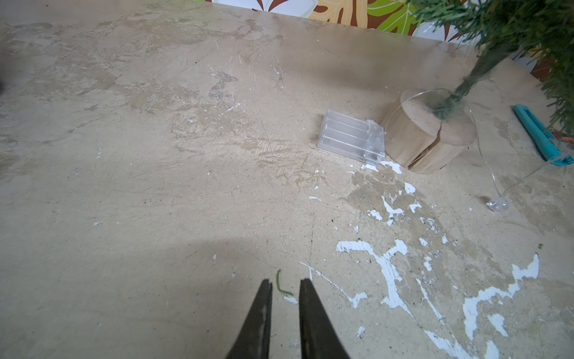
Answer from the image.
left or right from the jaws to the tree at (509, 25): right
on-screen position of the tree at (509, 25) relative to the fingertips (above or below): above
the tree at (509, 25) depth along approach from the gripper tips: 127mm
